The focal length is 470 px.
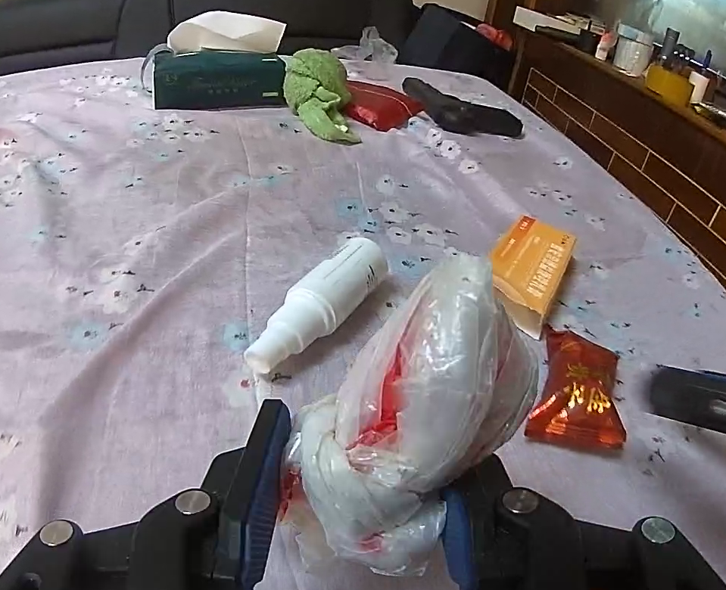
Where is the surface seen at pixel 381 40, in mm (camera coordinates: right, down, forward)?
(58, -789, 1291)

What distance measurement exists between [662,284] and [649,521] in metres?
0.341

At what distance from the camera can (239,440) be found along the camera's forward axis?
18.4cm

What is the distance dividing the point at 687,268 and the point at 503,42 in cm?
119.7

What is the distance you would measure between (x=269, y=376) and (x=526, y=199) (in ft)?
0.983

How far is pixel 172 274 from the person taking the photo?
251 mm

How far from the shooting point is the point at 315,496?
8.5 cm

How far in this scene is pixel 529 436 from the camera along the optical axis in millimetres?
207

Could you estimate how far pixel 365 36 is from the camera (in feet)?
4.349

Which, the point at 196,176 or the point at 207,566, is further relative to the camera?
the point at 196,176

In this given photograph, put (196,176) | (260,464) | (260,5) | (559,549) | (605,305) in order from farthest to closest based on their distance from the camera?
(260,5) → (196,176) → (605,305) → (260,464) → (559,549)

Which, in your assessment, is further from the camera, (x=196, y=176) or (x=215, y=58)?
(x=215, y=58)

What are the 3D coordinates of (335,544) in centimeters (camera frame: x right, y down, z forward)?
(-0.5, 5.1, 8.6)

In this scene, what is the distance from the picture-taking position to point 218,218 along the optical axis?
11.67 inches

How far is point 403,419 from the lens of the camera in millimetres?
80

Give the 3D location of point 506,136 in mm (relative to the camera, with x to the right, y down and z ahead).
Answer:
(177, -194, 529)

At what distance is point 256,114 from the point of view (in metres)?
0.451

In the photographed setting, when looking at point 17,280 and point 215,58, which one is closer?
point 17,280

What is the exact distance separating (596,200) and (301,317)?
1.217 ft

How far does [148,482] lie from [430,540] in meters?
0.128

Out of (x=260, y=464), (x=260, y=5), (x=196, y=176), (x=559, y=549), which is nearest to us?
(x=559, y=549)

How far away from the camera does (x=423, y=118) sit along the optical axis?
1.700 feet
